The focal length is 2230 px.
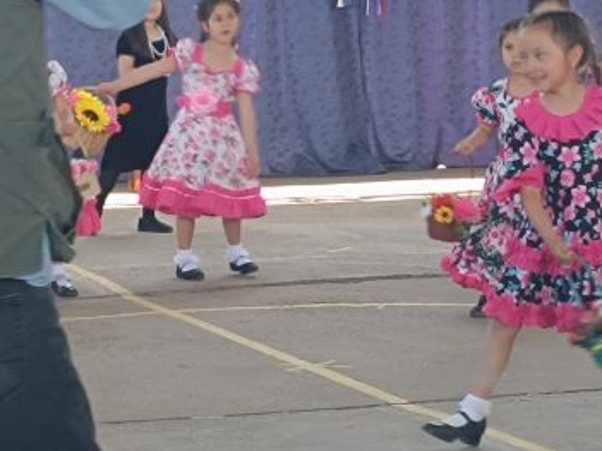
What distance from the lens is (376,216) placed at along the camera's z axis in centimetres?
1383

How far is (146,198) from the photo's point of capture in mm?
11130

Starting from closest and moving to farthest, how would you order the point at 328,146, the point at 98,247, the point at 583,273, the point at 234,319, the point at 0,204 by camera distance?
the point at 0,204, the point at 583,273, the point at 234,319, the point at 98,247, the point at 328,146

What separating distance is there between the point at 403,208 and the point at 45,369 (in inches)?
428

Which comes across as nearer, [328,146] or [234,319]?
[234,319]

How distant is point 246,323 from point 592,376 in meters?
1.89

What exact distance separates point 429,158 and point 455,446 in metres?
11.3

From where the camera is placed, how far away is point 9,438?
3.56 metres

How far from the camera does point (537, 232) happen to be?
6.65m

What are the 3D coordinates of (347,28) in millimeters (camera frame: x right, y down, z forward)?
(360, -1533, 17316)

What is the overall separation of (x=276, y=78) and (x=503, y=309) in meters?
10.6

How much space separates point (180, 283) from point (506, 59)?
224 cm

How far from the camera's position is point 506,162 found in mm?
6856

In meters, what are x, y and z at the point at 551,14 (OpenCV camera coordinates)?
(0.76, -0.64, 6.70)

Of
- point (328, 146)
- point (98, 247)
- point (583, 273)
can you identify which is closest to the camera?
point (583, 273)

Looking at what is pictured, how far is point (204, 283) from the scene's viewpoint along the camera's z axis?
10.5 meters

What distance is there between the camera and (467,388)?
755 centimetres

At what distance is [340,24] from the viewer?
17317mm

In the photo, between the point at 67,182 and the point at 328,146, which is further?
the point at 328,146

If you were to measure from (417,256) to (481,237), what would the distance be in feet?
8.27

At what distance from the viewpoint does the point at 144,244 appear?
12.3 m

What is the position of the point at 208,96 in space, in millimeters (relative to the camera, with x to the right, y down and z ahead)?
(-450, -626, 10861)

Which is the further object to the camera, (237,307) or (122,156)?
(122,156)
